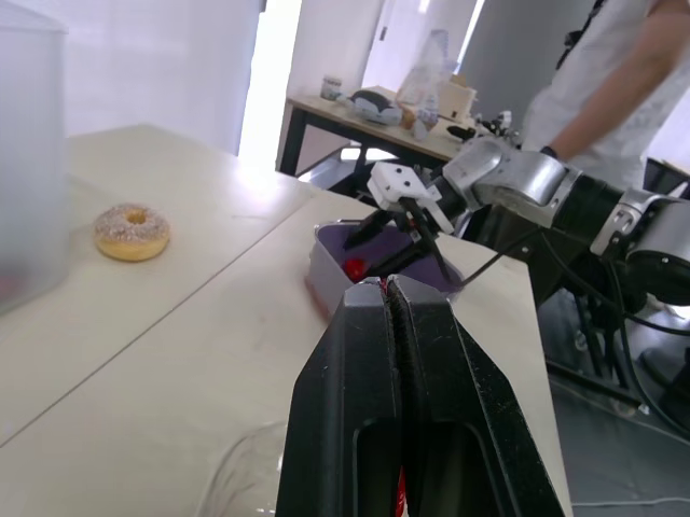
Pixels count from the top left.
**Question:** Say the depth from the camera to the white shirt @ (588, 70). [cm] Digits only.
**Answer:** 92.1

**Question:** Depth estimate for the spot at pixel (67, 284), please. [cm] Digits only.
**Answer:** 39.7

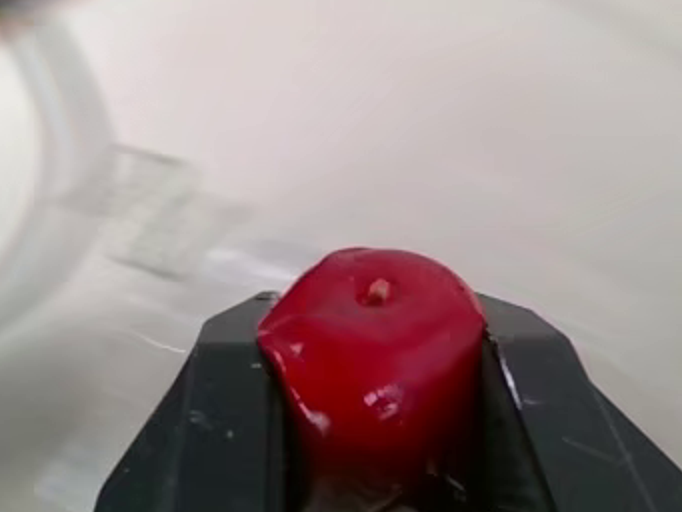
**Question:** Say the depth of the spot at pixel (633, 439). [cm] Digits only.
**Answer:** 6.6

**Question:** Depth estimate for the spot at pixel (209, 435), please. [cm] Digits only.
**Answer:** 6.3

